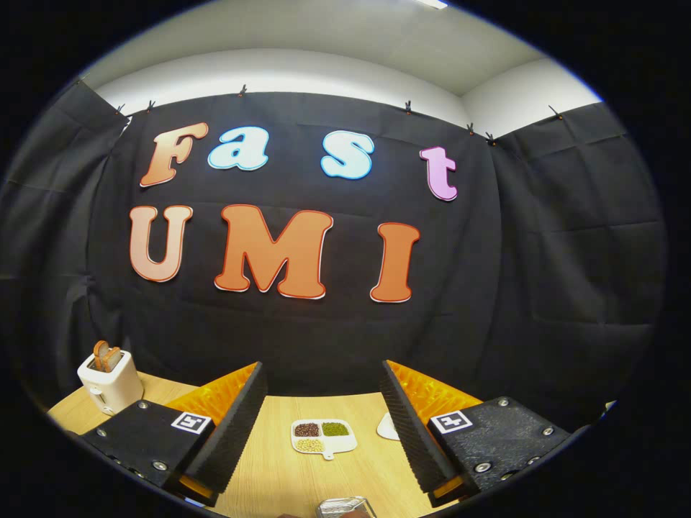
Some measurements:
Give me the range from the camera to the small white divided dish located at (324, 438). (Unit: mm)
397 mm

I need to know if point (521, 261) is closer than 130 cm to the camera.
Yes

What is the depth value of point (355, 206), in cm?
75.6 cm

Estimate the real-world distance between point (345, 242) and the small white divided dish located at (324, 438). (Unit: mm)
649 mm

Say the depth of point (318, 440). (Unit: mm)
386 mm

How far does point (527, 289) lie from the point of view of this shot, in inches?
29.5 in

